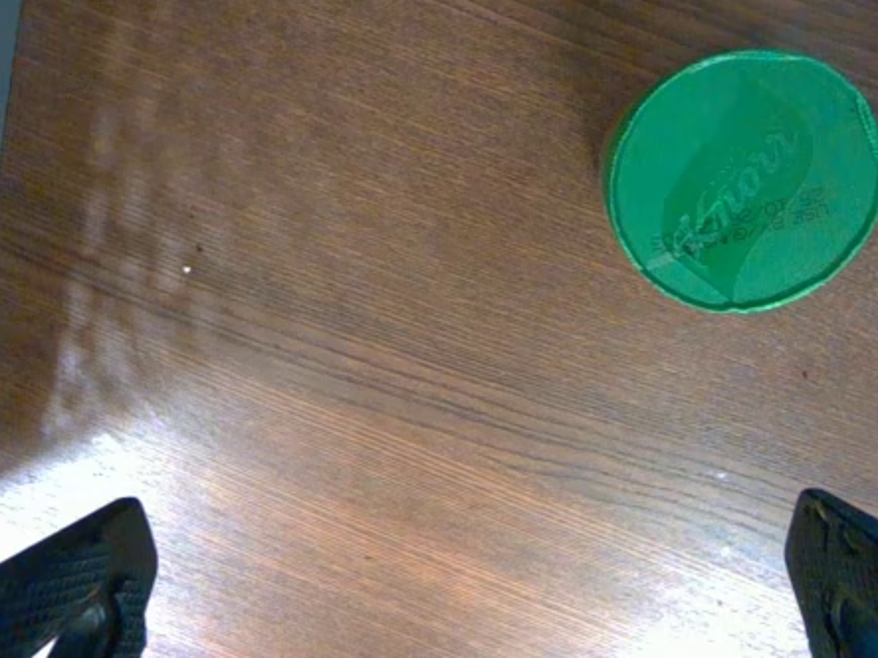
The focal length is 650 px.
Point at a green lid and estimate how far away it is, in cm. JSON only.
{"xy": [744, 175], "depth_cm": 15.8}
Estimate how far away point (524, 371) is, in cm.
27.1
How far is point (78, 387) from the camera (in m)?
0.31
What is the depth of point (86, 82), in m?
0.27
